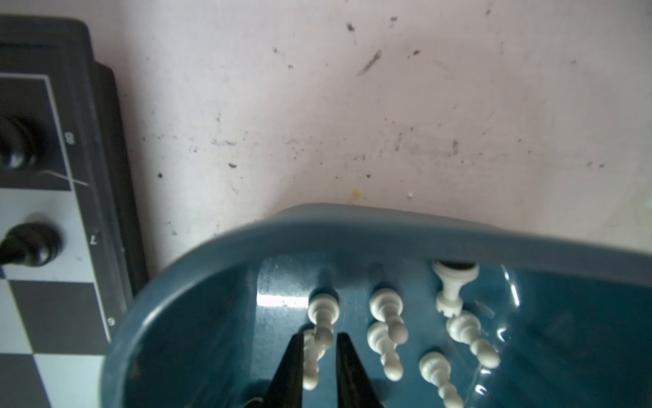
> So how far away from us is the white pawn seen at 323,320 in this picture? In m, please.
0.107
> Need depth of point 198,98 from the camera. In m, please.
0.094
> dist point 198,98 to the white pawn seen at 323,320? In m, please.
0.106
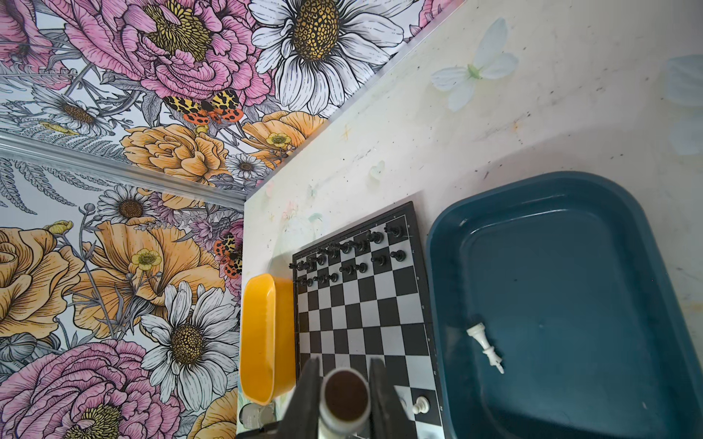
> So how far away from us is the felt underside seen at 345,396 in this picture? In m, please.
0.071
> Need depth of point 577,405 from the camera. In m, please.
0.224
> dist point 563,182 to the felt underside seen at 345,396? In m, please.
0.251
